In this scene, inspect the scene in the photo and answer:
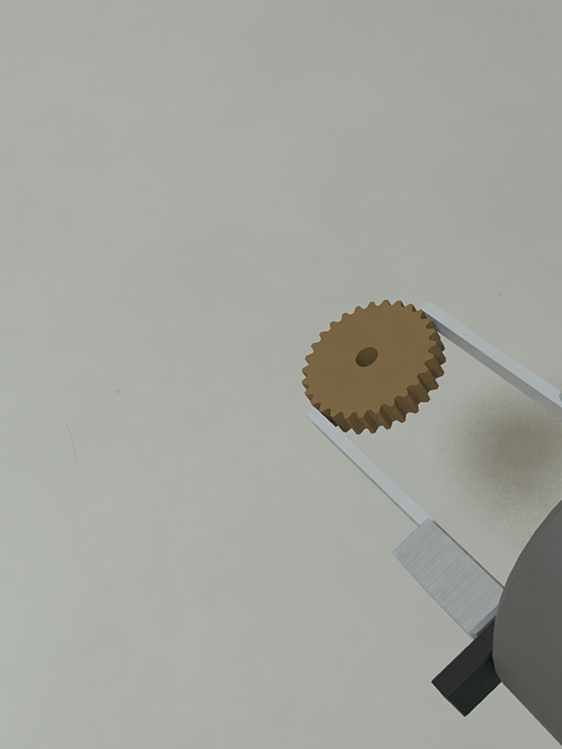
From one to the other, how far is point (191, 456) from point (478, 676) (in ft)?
0.82

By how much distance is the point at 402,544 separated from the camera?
0.26 meters

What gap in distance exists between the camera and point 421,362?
299mm

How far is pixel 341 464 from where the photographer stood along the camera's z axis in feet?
1.54

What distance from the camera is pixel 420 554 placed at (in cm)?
25.4

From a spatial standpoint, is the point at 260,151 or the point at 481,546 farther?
the point at 260,151

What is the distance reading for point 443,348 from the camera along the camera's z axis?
310mm

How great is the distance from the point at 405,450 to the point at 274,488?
0.223 ft

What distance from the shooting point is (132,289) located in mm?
483

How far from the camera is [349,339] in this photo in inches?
12.58

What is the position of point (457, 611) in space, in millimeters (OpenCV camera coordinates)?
(44, 59, 240)

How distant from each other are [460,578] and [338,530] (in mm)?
217

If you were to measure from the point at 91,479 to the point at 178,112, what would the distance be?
0.20 meters

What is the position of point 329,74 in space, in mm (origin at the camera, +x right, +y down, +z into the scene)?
(27, -165, 528)

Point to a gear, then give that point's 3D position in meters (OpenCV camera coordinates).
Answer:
(374,366), at (0.030, -0.002, 0.307)

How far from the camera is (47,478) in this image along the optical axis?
1.488 feet

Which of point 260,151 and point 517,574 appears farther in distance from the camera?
point 260,151

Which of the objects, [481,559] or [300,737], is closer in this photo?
[300,737]
